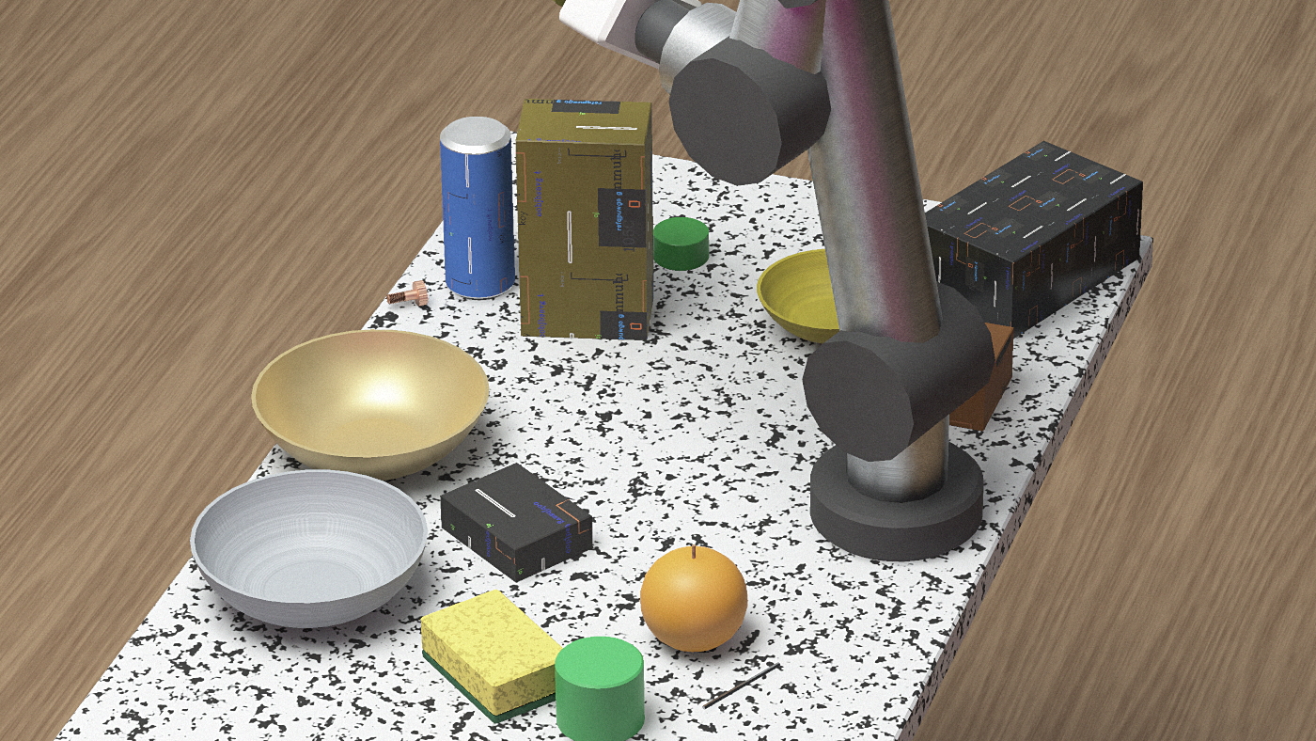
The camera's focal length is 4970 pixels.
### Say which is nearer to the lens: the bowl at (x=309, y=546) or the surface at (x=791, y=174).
the bowl at (x=309, y=546)

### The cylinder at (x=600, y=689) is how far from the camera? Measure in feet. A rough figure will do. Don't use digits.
eleven feet

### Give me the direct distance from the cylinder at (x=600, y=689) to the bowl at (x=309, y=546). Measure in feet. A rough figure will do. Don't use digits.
one foot

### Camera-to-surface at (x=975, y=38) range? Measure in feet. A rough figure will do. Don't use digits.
eighteen feet

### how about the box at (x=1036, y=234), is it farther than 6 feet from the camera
yes

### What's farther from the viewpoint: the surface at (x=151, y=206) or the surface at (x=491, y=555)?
the surface at (x=151, y=206)

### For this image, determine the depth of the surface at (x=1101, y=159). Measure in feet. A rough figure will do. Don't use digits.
seventeen feet

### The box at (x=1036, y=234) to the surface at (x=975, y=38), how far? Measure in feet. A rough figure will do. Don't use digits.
six feet

